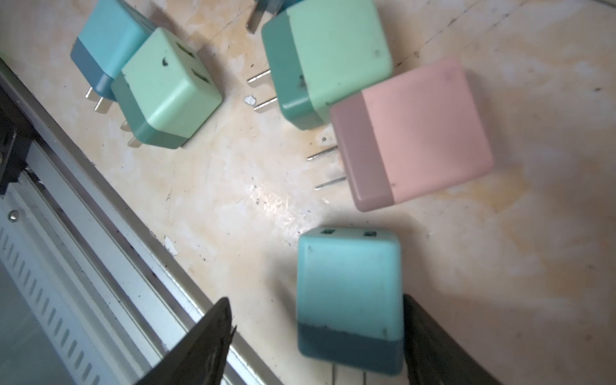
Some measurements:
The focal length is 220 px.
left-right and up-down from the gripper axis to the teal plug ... 0.015 m to the right; 0.020 m up.
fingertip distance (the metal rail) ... 0.179 m.
